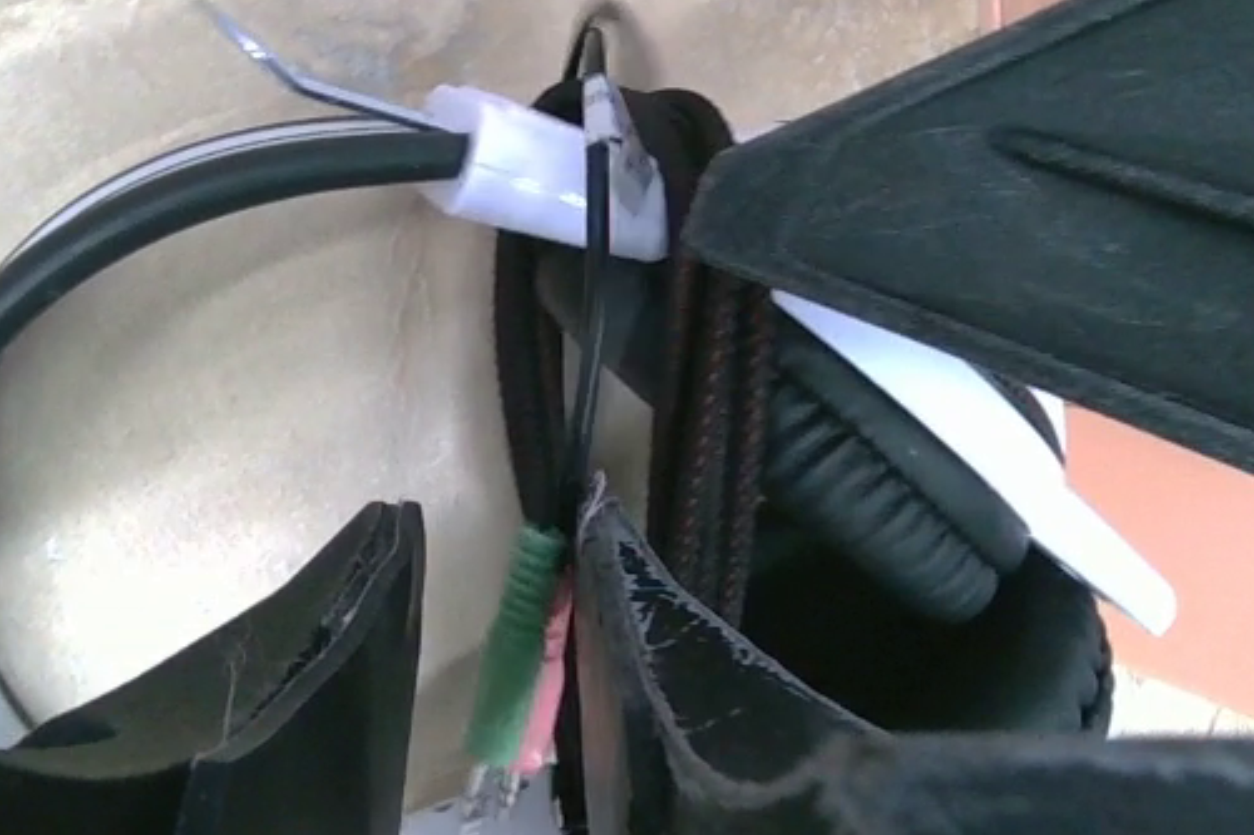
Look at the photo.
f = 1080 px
I'm curious how wide the round padded earcup at x=869, y=485 is. -> approx. 2.3 centimetres
i need the depth for the round padded earcup at x=869, y=485 -> approx. 15.8 centimetres
